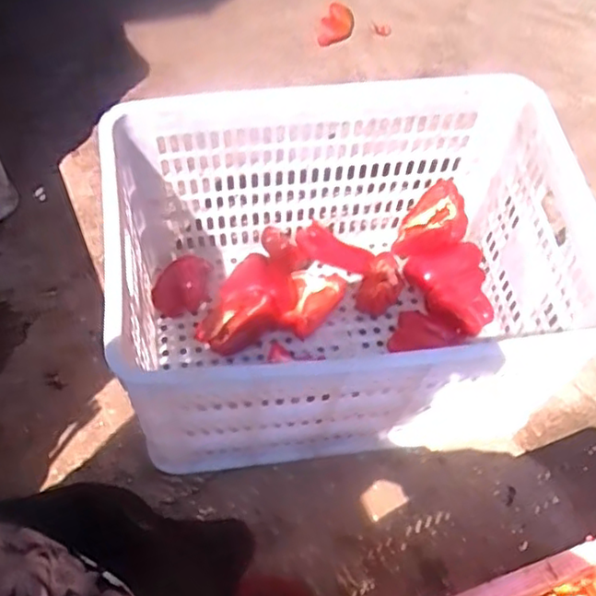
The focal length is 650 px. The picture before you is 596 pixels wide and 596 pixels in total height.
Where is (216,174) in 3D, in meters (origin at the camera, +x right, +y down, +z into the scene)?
(-0.109, -0.164, 0.879)

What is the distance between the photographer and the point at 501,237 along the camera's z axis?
896 millimetres

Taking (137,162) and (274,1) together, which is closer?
(137,162)

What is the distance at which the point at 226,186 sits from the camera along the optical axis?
0.90 meters

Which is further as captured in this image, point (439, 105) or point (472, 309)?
point (472, 309)

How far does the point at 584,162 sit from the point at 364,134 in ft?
1.62

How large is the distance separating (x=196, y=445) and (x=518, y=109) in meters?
0.57

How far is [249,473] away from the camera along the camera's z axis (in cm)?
81.7

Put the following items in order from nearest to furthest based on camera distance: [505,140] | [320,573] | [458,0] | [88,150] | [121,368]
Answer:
[121,368] < [320,573] < [505,140] < [88,150] < [458,0]

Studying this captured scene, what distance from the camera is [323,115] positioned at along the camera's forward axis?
0.81 meters

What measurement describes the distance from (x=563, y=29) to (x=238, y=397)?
1125mm

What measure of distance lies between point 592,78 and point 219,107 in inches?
32.60

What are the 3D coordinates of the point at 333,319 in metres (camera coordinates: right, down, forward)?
(0.052, 0.032, 0.945)

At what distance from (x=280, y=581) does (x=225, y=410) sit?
262 mm

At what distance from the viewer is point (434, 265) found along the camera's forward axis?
923 millimetres

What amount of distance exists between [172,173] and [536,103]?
45.8cm

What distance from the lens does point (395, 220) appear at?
0.98 meters

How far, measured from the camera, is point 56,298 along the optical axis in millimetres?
1033

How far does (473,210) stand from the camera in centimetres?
96.7

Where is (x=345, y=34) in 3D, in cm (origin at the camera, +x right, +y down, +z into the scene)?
(9.4, -52.1, 133.0)

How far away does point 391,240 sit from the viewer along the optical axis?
3.341ft

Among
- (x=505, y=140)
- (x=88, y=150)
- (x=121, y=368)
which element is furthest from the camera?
(x=88, y=150)

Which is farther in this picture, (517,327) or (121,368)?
(517,327)
